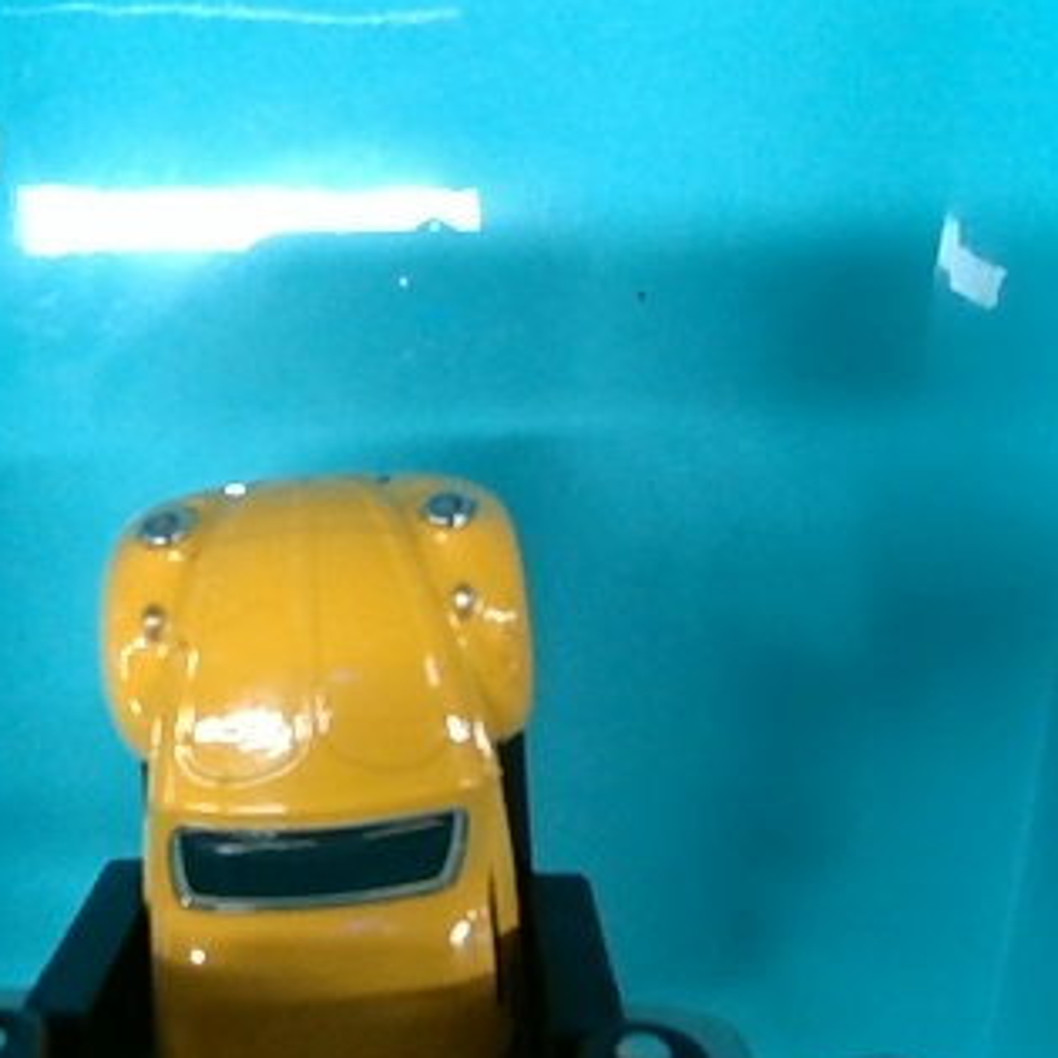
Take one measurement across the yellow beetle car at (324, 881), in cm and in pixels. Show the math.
Real size: about 3.7 cm
Opposite edges: (146, 881), (515, 881)
Size in the image = 515 - 146 = 369 px
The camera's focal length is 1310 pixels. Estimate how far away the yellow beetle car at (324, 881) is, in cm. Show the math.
Depth = focal length * real size / size in the image = 1310 * 3.7 / 369 = 13.1 cm
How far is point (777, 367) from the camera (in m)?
0.227
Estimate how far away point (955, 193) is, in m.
0.221
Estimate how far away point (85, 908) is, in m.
0.147
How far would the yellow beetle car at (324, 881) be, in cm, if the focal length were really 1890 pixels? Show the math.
Depth = focal length * real size / size in the image = 1890 * 3.7 / 369 = 19.0 cm
